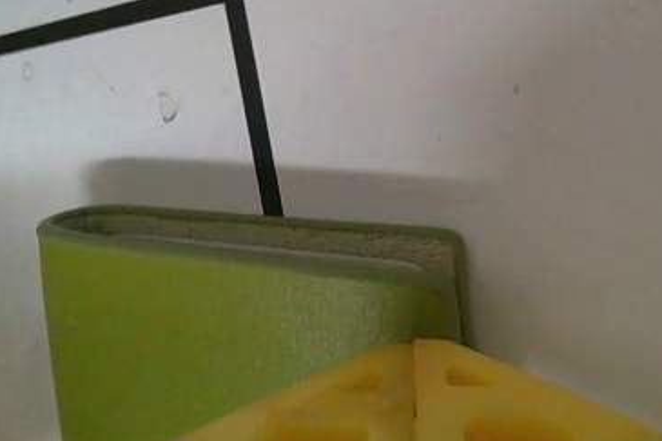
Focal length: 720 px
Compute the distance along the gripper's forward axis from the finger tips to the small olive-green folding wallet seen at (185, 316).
16 mm
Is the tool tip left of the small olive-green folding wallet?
No
